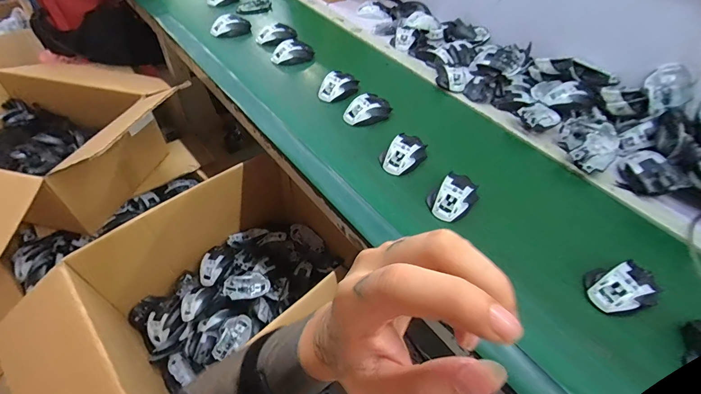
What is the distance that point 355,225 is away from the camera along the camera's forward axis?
58.2 centimetres

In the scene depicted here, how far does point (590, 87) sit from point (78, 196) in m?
1.262

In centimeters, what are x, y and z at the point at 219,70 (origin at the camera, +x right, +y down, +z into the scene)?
(-32.1, -31.1, 85.3)

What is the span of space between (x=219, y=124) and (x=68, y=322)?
114.8 cm

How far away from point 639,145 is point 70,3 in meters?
1.689

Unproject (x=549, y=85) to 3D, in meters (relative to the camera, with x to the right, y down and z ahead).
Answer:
(0.509, -0.285, 0.890)

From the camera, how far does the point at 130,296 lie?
87.8 cm

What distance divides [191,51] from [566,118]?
954 mm

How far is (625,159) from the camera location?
2.467ft

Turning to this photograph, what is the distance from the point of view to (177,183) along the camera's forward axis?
1.109 meters

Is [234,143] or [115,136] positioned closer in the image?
[115,136]

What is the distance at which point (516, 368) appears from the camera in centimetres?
44.8

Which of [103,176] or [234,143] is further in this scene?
[234,143]

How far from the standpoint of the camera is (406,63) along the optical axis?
3.188 ft

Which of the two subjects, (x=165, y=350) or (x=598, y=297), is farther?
(x=165, y=350)

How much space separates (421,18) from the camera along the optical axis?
1042 millimetres

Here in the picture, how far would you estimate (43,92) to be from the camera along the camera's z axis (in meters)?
1.116

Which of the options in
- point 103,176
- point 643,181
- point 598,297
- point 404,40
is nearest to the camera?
point 598,297

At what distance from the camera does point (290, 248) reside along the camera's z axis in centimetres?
101.6

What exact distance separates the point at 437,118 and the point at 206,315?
2.615 ft

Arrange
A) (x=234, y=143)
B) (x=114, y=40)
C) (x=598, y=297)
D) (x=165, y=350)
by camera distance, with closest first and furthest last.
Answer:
(x=598, y=297), (x=165, y=350), (x=114, y=40), (x=234, y=143)

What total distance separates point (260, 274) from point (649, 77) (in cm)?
108.2

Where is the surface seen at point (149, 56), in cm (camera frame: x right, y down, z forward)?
(-79.5, -55.7, 137.6)
